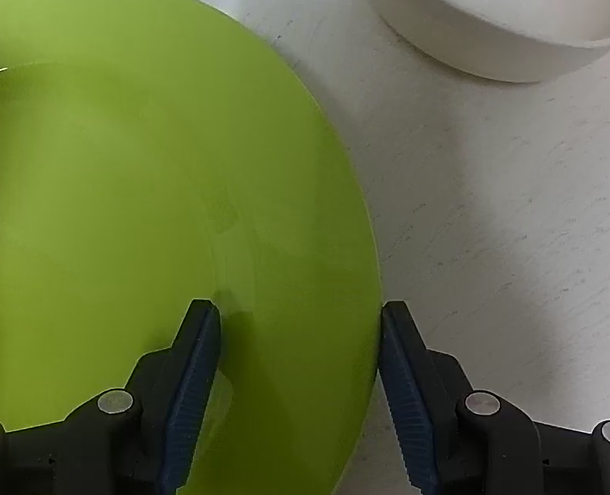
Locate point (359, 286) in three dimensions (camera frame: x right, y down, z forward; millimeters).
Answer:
(13, 10, 114)

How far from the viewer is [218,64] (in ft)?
0.44

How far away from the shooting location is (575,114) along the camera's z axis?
0.17m

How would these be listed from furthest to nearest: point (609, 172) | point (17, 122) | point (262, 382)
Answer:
1. point (609, 172)
2. point (17, 122)
3. point (262, 382)

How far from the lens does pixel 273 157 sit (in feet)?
0.42

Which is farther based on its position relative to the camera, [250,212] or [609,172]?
[609,172]

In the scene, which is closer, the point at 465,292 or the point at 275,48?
the point at 465,292

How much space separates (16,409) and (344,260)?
0.10 metres

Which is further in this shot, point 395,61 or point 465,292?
point 395,61

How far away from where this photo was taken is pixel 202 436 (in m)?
0.11

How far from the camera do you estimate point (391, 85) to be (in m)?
0.17

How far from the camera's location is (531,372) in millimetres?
135

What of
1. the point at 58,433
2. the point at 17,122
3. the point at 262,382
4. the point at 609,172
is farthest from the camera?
the point at 609,172

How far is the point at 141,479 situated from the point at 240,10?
6.74 inches

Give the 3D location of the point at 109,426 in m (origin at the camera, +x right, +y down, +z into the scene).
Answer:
(-0.032, 0.031, 0.071)

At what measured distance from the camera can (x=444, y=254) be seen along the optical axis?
14.6 centimetres

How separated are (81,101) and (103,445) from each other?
117 millimetres

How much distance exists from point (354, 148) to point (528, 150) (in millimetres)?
67

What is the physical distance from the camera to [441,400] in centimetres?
8.1

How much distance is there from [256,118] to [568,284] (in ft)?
0.38

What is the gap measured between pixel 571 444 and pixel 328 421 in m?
0.05

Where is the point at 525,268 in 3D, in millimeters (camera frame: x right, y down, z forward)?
(73, 9, 146)

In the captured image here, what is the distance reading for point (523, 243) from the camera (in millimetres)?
149
